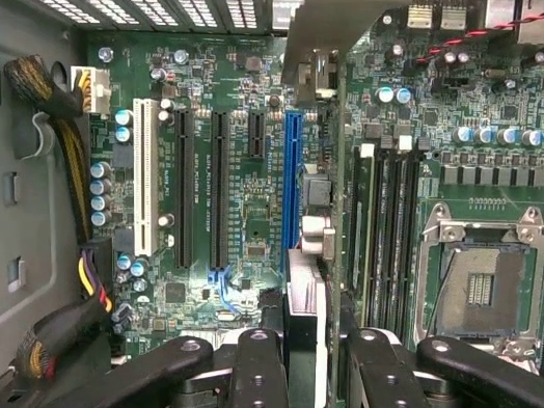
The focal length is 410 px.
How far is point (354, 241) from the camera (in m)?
0.236
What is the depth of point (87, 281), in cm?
20.4
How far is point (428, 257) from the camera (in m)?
0.241
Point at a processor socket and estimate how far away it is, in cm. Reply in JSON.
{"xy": [479, 289], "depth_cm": 24.4}
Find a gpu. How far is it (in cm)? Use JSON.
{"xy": [305, 310], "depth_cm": 11.9}
